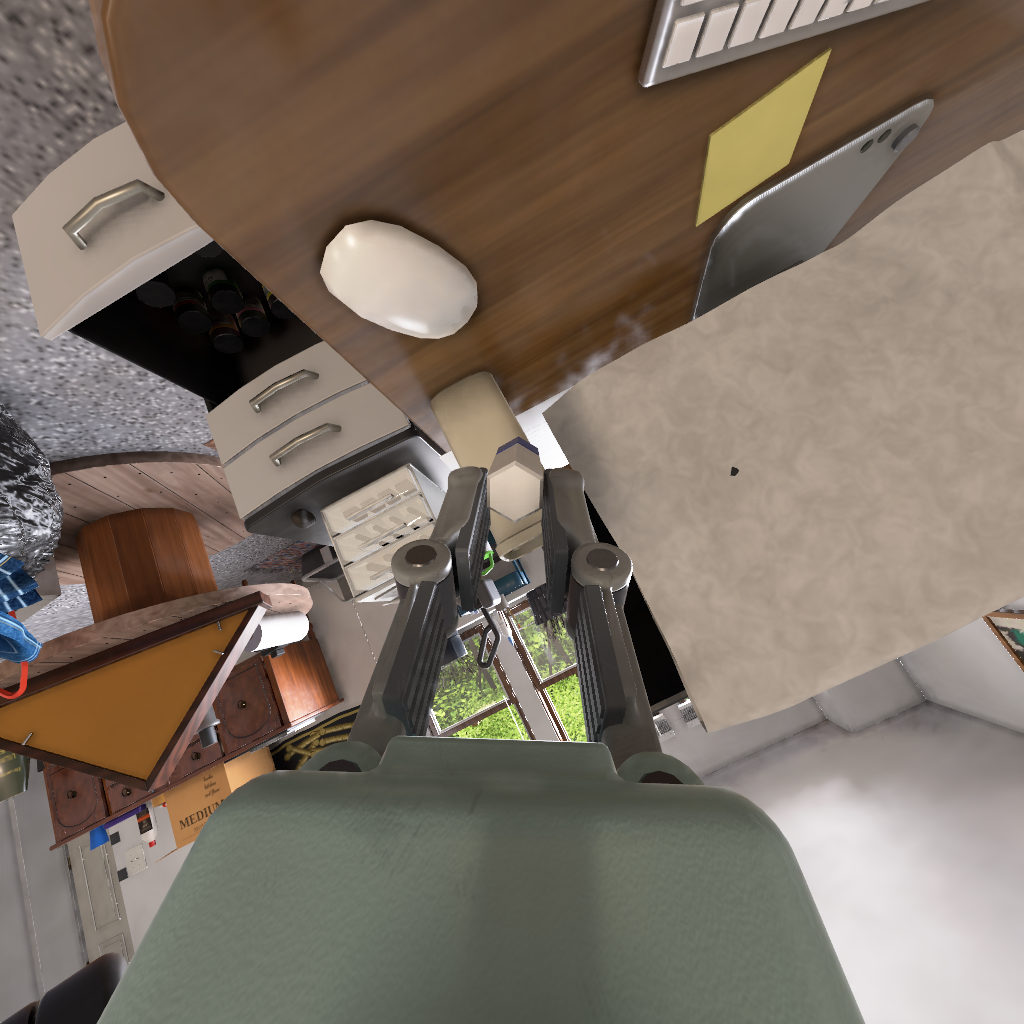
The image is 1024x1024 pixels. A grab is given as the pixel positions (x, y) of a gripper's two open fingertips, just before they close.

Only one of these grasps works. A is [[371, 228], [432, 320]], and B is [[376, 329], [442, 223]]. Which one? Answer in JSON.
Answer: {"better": "B", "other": "too_narrow"}

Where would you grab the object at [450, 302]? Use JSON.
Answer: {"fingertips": [[375, 329], [443, 224]]}

